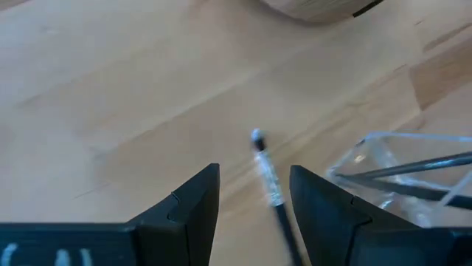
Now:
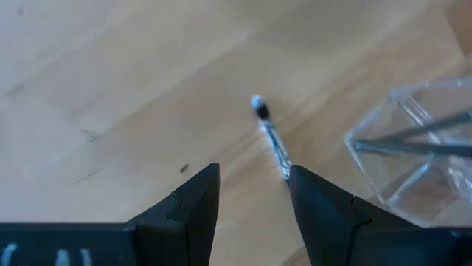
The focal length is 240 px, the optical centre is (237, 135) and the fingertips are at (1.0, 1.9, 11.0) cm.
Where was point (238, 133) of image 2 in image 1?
[236, 161]
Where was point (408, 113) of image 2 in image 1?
[378, 155]
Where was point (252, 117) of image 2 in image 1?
[249, 147]
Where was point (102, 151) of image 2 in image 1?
[105, 168]
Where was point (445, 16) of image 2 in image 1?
[409, 78]
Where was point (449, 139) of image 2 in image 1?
[409, 180]
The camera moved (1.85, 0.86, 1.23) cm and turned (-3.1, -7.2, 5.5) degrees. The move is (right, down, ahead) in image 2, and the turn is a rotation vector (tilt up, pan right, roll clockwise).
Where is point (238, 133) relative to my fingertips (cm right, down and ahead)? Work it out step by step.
Match in image 1: (236, 161)
Lens distortion: small
Without the rotation = (236, 161) rotated by (3.1, 7.2, -5.5) degrees = (268, 147)
Disparity in x = 268 − 238 = 30 px
Pixels from centre = 268 − 237 = 31 px
Depth = (focal length × move right − pixels from centre × move ahead) ÷ disparity = (240 × 1.85 − 31 × 1.23) ÷ 30 = (444 − 38.13) ÷ 30 = 405.87 ÷ 30 = 13.5 cm
Right of the camera = (x − centre x) × depth ÷ focal length = (238 − 237) × 13.5 ÷ 240 = 0.1 cm
Down from the camera = (y − centre y) × depth ÷ focal length = (133 − 135) × 13.5 ÷ 240 = -0.1 cm
Offset = (right, down, depth) − fingertips = (0.1, -0.1, 13.5) − (1.0, 1.9, 11.0) = (-0.9, -2.0, 2.5) cm
Between the fingers? no
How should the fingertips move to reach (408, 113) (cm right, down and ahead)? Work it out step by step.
Match in image 1: (378, 155)
Lens distortion: small
Without the rotation = (378, 155) rotated by (3.1, 7.2, -5.5) degrees = (423, 127)
Disparity in x = 423 − 408 = 15 px
Pixels from centre = 423 − 237 = 186 px
Depth = (focal length × move right − pixels from centre × move ahead) ÷ disparity = (240 × 1.85 − 186 × 1.23) ÷ 15 = (444 − 228.78) ÷ 15 = 215.22 ÷ 15 = 14.3 cm
Right of the camera = (x − centre x) × depth ÷ focal length = (408 − 237) × 14.3 ÷ 240 = 10.2 cm
Down from the camera = (y − centre y) × depth ÷ focal length = (113 − 135) × 14.3 ÷ 240 = -1.3 cm
Offset = (right, down, depth) − fingertips = (10.2, -1.3, 14.3) − (1.0, 1.9, 11.0) = (9.2, -3.2, 3.3) cm
Between the fingers? no
